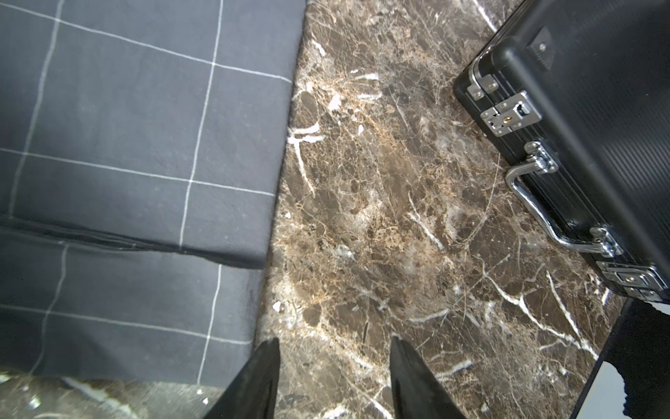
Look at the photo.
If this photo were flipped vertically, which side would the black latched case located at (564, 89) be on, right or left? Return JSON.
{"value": "right"}
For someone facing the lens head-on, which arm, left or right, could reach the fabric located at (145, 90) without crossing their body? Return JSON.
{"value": "right"}
